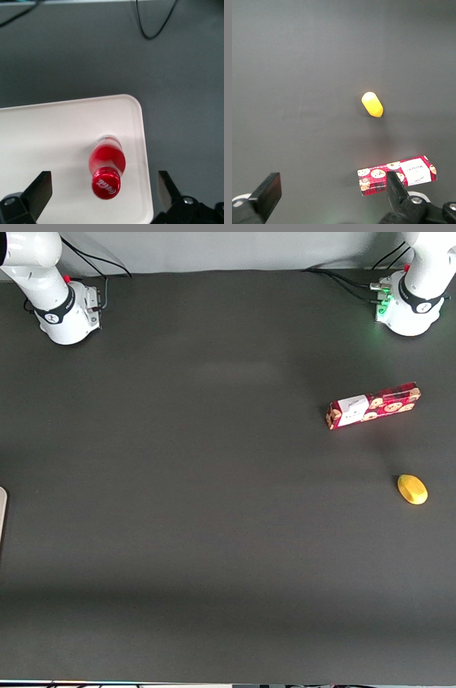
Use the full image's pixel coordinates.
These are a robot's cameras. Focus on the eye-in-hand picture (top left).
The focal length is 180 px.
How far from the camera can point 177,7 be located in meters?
0.34

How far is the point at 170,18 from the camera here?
337 millimetres

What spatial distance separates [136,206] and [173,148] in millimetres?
131

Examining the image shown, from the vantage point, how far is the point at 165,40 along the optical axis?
0.34 m

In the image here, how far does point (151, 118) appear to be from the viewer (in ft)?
1.11

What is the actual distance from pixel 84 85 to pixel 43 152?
0.15m

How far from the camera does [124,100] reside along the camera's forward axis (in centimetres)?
33.6

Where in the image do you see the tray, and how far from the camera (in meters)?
[28, 139], 0.332 meters

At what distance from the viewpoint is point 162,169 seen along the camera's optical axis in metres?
0.34

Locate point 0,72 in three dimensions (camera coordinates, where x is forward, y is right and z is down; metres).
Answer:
(0.332, -0.206, -0.074)

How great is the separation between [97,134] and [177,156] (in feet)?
0.52

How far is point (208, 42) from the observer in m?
0.34

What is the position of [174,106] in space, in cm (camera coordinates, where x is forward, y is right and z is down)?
(33.9, 11.9, -1.1)

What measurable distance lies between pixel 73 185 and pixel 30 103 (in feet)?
0.56

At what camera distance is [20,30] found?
0.33m
